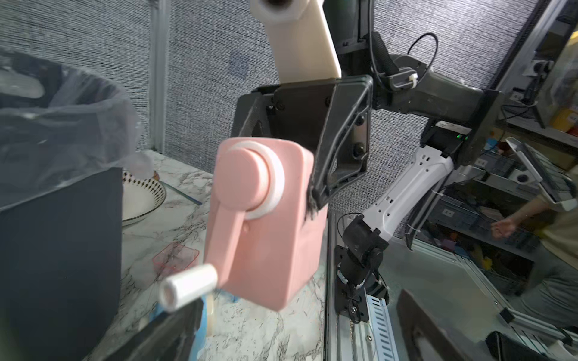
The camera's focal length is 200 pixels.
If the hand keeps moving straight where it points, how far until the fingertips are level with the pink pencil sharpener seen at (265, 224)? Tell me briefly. 0.5 inches or so.
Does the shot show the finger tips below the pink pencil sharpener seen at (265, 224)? Yes.
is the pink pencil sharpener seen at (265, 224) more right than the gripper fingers No.
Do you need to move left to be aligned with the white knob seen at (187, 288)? Yes.
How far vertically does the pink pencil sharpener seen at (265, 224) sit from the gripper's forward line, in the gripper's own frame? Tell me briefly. Go 1.2 inches up.
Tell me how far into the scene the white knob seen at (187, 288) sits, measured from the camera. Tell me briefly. About 2.9 inches from the camera.
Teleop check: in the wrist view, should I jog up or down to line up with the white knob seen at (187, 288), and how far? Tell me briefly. A correction of 0.9 inches up.
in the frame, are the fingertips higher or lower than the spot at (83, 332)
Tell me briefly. In the frame, the fingertips appear higher than the spot at (83, 332).
